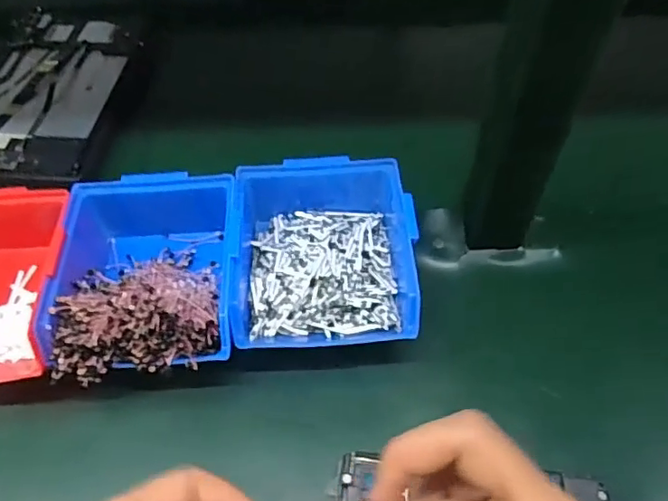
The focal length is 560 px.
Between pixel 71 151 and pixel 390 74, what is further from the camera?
pixel 390 74

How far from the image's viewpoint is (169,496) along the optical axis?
0.827ft

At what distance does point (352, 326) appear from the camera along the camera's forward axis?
38.8 centimetres

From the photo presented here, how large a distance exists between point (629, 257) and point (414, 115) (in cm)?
35.0

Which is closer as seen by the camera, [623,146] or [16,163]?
[16,163]

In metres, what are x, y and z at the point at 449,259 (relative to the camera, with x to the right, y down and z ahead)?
(0.091, 0.007, 0.445)

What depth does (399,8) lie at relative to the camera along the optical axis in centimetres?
69.8

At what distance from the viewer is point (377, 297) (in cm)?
39.5

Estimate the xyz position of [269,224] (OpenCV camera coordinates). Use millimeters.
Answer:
(-52, -21, 455)

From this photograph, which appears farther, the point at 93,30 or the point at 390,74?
the point at 390,74

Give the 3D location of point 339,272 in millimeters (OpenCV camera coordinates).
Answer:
(4, 16, 414)

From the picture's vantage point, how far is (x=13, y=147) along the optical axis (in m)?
0.499

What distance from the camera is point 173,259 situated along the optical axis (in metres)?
0.435

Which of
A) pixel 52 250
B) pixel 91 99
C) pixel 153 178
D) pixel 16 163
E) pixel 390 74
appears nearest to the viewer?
pixel 52 250

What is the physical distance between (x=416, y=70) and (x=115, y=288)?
495 millimetres

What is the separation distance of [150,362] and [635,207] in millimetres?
681

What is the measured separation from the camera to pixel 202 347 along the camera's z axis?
0.355m

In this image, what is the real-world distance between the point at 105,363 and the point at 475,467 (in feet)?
0.788

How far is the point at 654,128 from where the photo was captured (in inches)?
29.74

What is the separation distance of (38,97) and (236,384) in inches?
14.21

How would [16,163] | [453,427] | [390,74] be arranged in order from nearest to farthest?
[453,427]
[16,163]
[390,74]

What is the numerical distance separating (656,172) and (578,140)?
14.1 cm

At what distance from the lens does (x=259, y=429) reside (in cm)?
39.0
